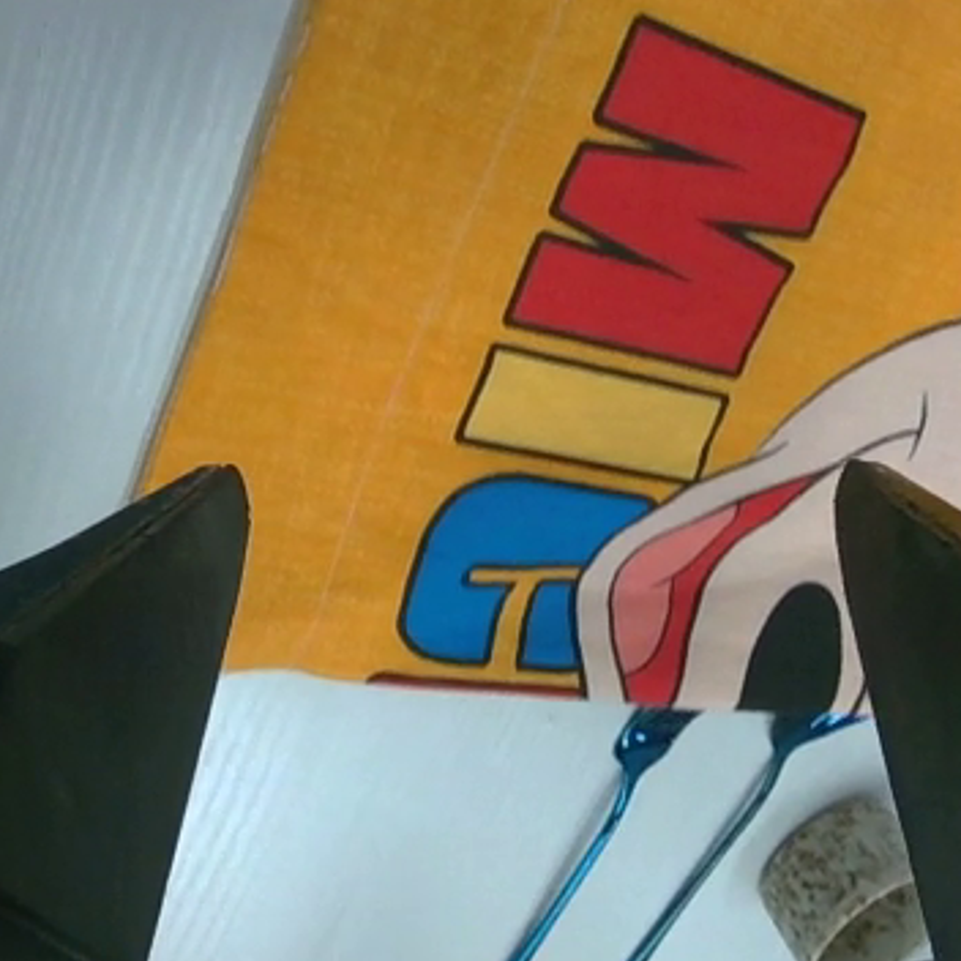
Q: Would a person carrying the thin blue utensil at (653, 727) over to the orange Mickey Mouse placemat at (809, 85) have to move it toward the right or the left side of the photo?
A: right
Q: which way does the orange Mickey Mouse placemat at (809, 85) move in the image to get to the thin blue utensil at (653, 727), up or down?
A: down
